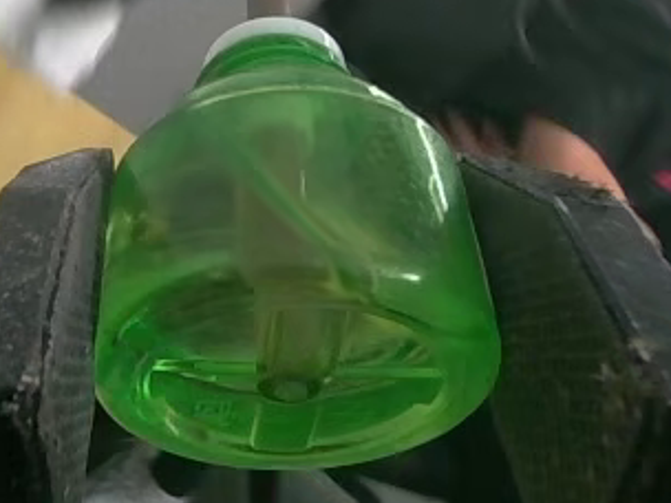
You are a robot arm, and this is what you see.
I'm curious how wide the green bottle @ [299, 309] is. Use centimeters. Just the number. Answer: 3.9
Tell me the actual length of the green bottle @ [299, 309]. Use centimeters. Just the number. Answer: 6.0
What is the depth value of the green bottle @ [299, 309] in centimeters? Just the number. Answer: 8.5
